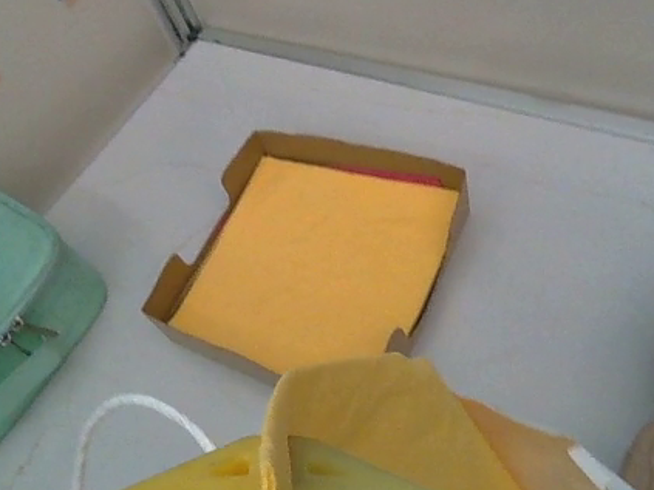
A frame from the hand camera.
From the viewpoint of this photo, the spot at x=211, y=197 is 0.620 m away.
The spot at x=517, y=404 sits 0.441 m from the camera.
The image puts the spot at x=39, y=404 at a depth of 0.534 m.
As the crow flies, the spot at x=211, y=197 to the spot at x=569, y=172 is 0.336 m.
